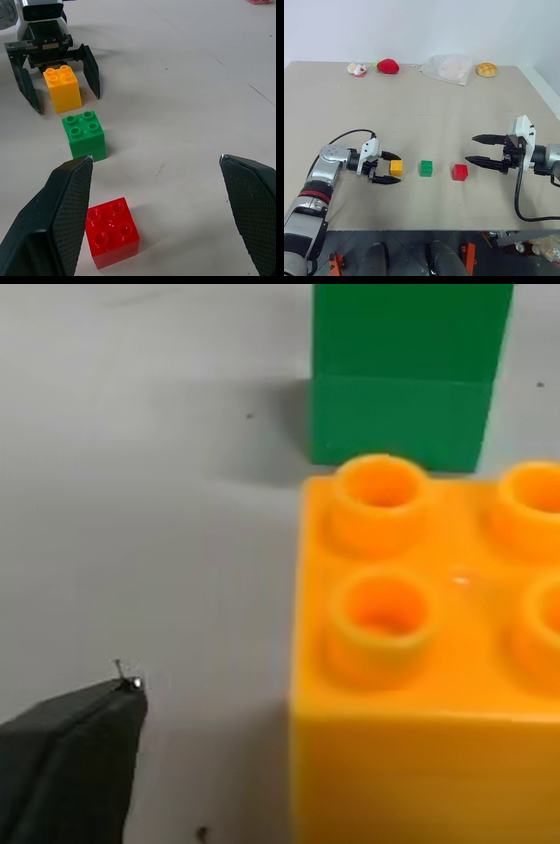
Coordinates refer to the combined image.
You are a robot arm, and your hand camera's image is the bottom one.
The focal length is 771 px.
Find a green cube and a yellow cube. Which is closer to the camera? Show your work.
Green cube: pixel (410, 327), depth ≈ 12.2 cm
Yellow cube: pixel (473, 681), depth ≈ 6.7 cm
Compare the depths: 6.7 < 12.2
Closer to the camera: yellow cube
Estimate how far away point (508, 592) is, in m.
0.07
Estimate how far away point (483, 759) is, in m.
0.07
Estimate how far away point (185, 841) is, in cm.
9.4
